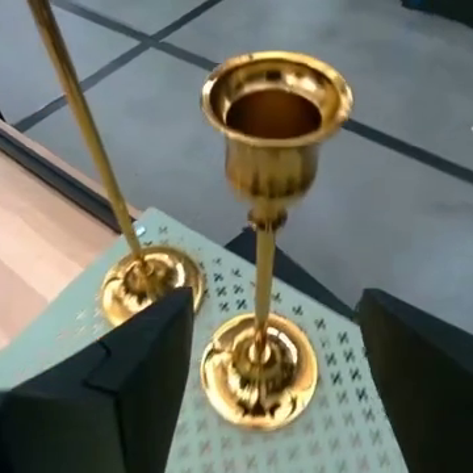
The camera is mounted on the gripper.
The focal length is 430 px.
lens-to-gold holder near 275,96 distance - 110 mm.
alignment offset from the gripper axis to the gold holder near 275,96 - 2 mm left, 50 mm up.
